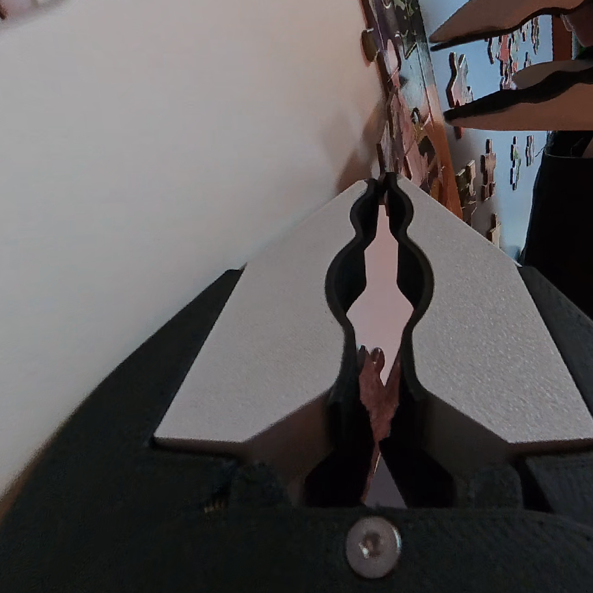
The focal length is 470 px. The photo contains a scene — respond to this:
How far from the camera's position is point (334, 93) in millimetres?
129

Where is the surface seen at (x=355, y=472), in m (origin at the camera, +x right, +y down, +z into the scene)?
(0.022, 0.057, 0.167)

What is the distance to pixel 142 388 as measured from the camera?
0.081m

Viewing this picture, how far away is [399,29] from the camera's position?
0.514 ft

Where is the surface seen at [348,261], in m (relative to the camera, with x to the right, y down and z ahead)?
(0.012, -0.008, 0.100)

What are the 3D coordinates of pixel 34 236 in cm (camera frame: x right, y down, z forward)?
(-3.6, -1.0, 7.4)

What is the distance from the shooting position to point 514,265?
89 millimetres

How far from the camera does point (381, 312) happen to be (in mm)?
173

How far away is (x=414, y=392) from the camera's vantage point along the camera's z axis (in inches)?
2.85

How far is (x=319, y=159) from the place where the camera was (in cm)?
12.7

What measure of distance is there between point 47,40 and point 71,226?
0.089 feet

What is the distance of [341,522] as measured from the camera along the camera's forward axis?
5.7cm

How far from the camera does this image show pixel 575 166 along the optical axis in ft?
0.905
